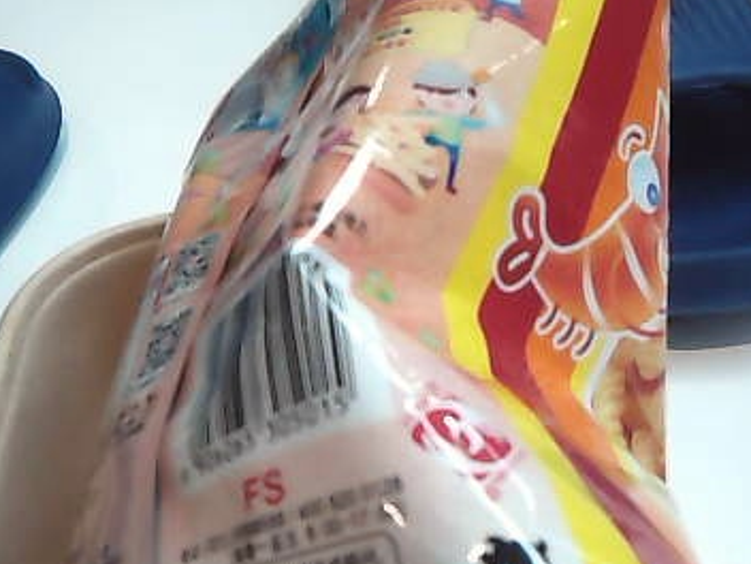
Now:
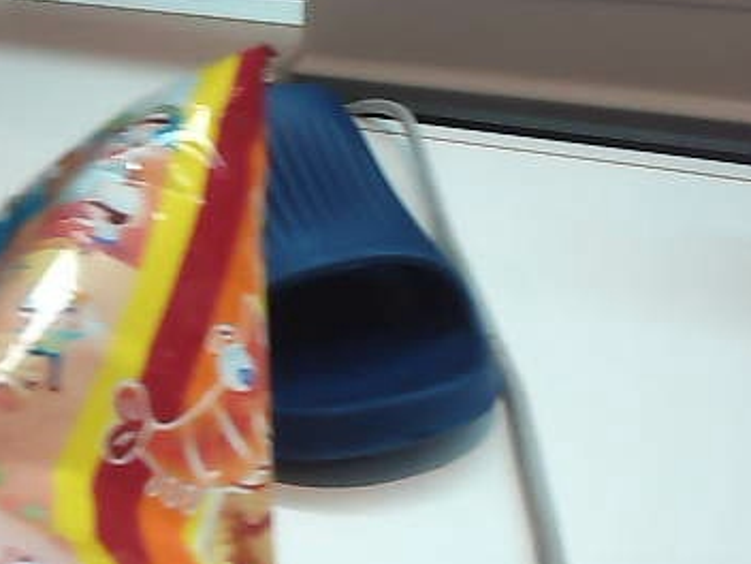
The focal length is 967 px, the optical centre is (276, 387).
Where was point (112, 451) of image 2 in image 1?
[504, 275]
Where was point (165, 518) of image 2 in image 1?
[554, 362]
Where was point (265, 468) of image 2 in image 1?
[663, 312]
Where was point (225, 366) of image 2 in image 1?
[633, 178]
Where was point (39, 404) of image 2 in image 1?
[434, 208]
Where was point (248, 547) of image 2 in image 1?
[639, 407]
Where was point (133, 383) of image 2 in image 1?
[534, 190]
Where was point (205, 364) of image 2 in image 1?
[613, 174]
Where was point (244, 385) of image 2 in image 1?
[651, 205]
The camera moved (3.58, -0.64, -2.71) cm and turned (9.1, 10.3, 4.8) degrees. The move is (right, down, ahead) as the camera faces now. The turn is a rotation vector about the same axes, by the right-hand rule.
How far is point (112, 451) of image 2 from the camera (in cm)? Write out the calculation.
Match in image 1: (504, 275)
Lens distortion: small
With the camera's turn undone = (504, 275) rotated by (-9.1, -10.3, -4.8) degrees = (322, 419)
Shift in x = 322 − 112 = 210 px
Pixels from centre = 322 − 276 = 46 px
Depth = (focal length × move right − pixels from centre × move ahead) ÷ shift = (967 × 3.58 − 46 × (-2.71)) ÷ 210 = (3461.86 − (-124.66)) ÷ 210 = 3586.52 ÷ 210 = 17.1 cm
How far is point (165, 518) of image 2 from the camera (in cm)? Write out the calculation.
Match in image 1: (554, 362)
Lens distortion: small
With the camera's turn undone = (554, 362) rotated by (-9.1, -10.3, -4.8) degrees = (378, 499)
Shift in x = 378 − 165 = 213 px
Pixels from centre = 378 − 276 = 102 px
Depth = (focal length × move right − pixels from centre × move ahead) ÷ shift = (967 × 3.58 − 102 × (-2.71)) ÷ 213 = (3461.86 − (-276.42)) ÷ 213 = 3738.28 ÷ 213 = 17.6 cm
